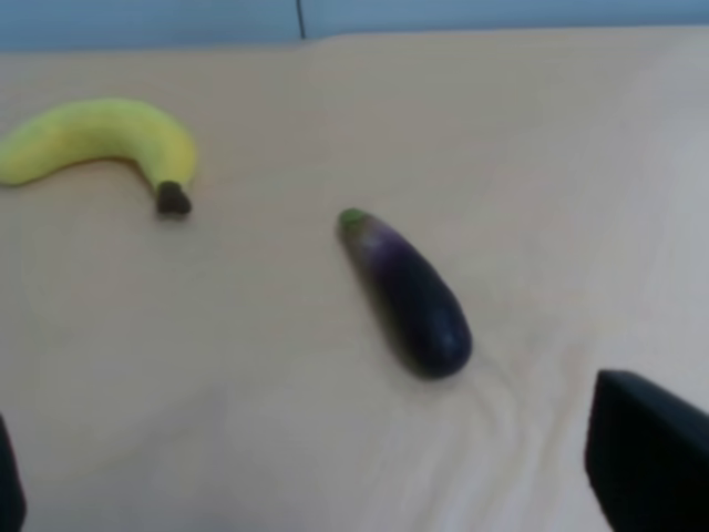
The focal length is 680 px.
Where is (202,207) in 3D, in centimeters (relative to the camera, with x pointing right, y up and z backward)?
(-13.2, 6.0, -56.5)

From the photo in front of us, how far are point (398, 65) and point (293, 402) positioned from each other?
14.99 inches

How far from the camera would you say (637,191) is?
546 millimetres

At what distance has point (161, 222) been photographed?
55.6 centimetres

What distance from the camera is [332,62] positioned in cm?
68.7

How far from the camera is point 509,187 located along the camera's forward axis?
55.7cm

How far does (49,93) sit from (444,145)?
39.9cm

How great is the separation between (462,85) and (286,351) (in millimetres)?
329

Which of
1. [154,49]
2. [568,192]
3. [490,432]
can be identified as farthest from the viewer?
[154,49]

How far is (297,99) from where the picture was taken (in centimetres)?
65.1

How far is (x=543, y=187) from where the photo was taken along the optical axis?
0.555 meters

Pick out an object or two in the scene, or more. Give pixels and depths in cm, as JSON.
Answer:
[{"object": "eggplant", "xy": [409, 293], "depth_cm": 45.4}, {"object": "banana", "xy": [101, 137], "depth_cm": 58.4}]

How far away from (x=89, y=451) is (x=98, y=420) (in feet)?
0.072

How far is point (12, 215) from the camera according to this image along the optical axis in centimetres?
57.1

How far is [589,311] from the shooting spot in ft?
1.564

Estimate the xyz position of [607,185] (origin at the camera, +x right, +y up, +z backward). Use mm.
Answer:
(199, 76, -553)

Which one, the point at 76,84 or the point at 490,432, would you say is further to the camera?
the point at 76,84

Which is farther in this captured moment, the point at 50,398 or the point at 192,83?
the point at 192,83
